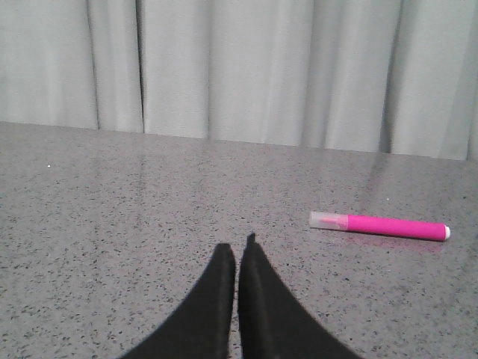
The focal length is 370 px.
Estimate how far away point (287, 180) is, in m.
0.470
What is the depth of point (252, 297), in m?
0.084
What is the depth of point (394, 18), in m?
0.580
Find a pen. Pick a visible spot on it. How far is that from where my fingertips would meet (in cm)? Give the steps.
Where the fingertips would meet: at (238, 269), depth ≈ 11.6 cm
Pen: at (321, 220), depth ≈ 35.4 cm
Forward = object depth - fingertip depth = 35.4 - 11.6 = 23.8 cm
Right of the fingertips ≈ 7.9 cm
Down from the fingertips ≈ 2.0 cm
Total distance = √(forward² + right² + down²) = √(23.8² + 7.9² + 2.0²) = 25.2 cm
